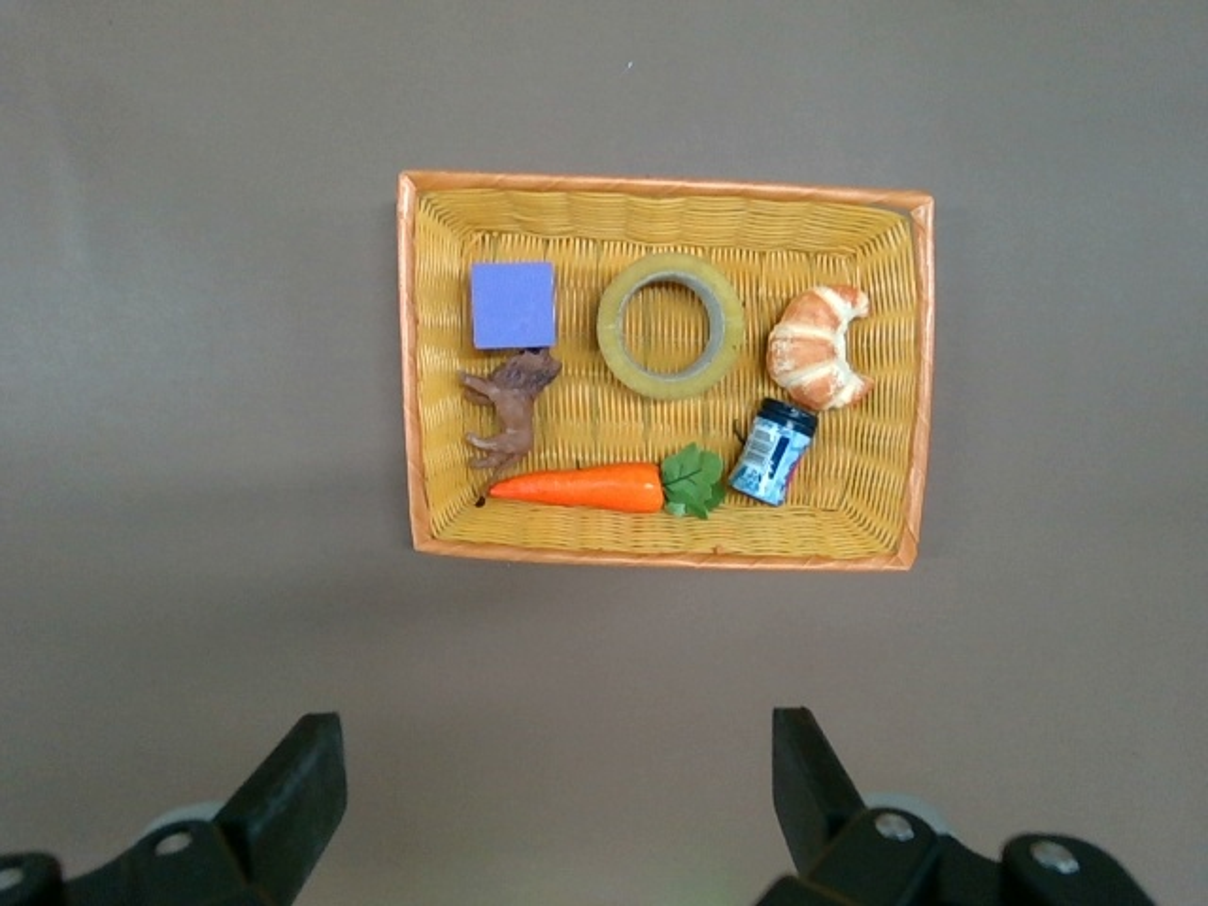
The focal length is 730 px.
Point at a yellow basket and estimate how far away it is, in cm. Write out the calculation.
Location: (782, 240)
Edge pixels: (402, 363), (928, 382)
Apparent size = √((928 - 402)² + (382 - 363)²) = 526 px
True size ≈ 38.9 cm
Distance from the camera = focal length × true size / apparent size = 730 × 38.9 / 526 = 54.0 cm
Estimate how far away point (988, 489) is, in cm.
61.9
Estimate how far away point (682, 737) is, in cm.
63.6
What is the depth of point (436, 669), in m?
0.62
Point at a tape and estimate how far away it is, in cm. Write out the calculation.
Location: (689, 272)
Edge pixels: (670, 253), (670, 399)
Apparent size = 399 - 253 = 146 px
True size ≈ 11.2 cm
Distance from the camera = focal length × true size / apparent size = 730 × 11.2 / 146 = 56.0 cm
